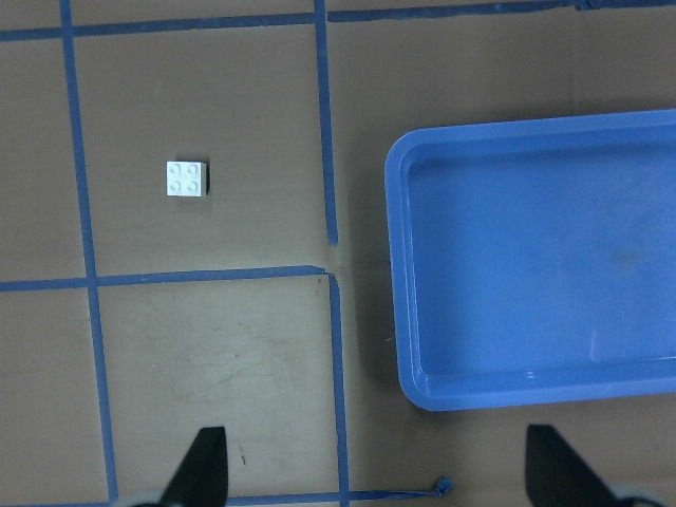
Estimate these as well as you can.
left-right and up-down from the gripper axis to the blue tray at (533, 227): 17.4 cm right / 4.8 cm up
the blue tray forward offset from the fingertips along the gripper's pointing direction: 32.9 cm
